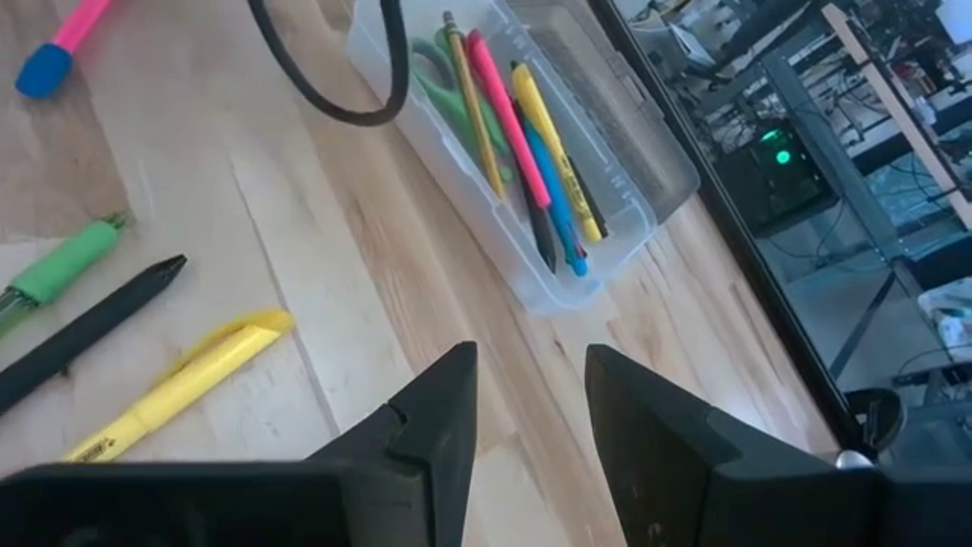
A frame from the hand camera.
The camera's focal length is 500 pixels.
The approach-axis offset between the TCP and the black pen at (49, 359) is 4.0 cm.
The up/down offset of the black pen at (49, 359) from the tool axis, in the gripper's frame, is 2.3 cm down.
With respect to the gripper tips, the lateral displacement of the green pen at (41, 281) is 15.7 cm to the left.
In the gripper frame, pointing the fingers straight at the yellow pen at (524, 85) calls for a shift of 1.5 cm to the right and 6.1 cm up.
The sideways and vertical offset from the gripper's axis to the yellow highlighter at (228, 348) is 10.8 cm to the left and 3.4 cm down.
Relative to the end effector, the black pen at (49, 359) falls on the left.
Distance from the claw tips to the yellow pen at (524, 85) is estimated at 28.1 cm.
